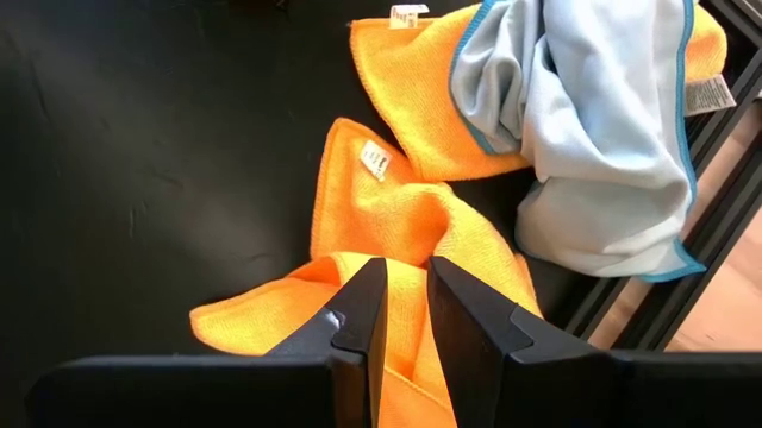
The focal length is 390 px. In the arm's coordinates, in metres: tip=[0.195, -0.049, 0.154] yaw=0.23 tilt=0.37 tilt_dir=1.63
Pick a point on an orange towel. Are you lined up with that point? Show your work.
Orange towel: pixel (405, 276)
Where the gripper would land: (384, 244)
Error right in the image ~ 0.010 m
Error up in the image ~ -0.017 m
Image right, in the arm's axes = (cos(yaw), sin(yaw)) = (cos(0.23), sin(0.23)) = (0.974, 0.228)
Image up, in the arm's axes = (-sin(yaw), cos(yaw)) = (-0.228, 0.974)
Move = error right * image right + error up * image up = 0.010 * (0.974, 0.228) + (-0.017) * (-0.228, 0.974) = (0.014, -0.014) m
Goal = tip + move = (0.195, -0.049) + (0.014, -0.014) = (0.209, -0.063) m
Distance to move = sqrt(0.014**2 + (-0.014)**2) = 0.01980 m
Lined up (within 0.02 m)? 0.01980 < 0.02, so yes
